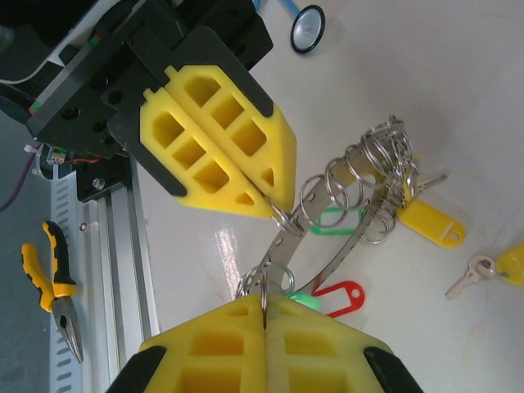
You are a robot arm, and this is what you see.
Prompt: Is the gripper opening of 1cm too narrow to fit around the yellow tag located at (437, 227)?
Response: Yes.

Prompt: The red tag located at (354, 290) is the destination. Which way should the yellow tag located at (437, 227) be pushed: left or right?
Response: Left.

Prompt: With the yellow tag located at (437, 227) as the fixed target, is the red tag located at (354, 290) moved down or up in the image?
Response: Up.

